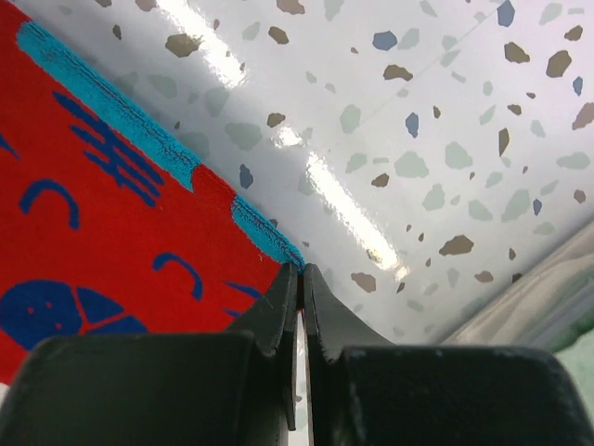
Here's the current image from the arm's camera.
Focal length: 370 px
In this photo, of the surface at (320,108) and the surface at (58,67), the one closer to the camera is the surface at (58,67).
A string stretched from the surface at (164,207) to the surface at (478,234) would measure 21.4 centimeters.
Of the surface at (57,90) and the surface at (427,52), the camera is closer to the surface at (57,90).
The estimated depth of the surface at (478,234) from the camera is 26.1 centimeters.
The surface at (165,185) sits 21.4 centimeters from the camera.
In camera coordinates, the surface at (164,207) has a depth of 21.9 centimeters.
